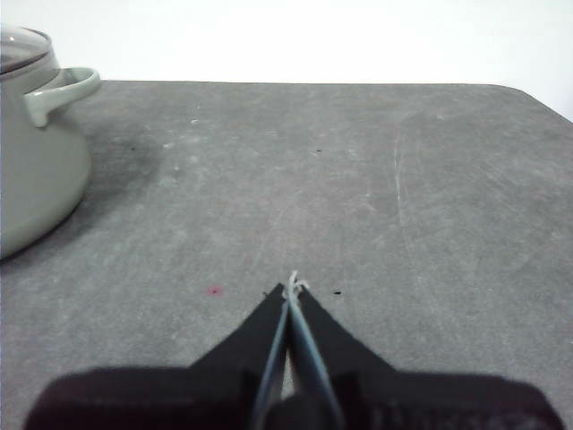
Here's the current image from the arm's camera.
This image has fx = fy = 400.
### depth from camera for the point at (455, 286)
0.298 meters

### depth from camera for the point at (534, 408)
0.054 meters

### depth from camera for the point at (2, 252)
0.288 meters

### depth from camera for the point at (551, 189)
0.418 meters

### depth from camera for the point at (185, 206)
0.379 meters

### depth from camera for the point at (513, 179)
0.434 meters

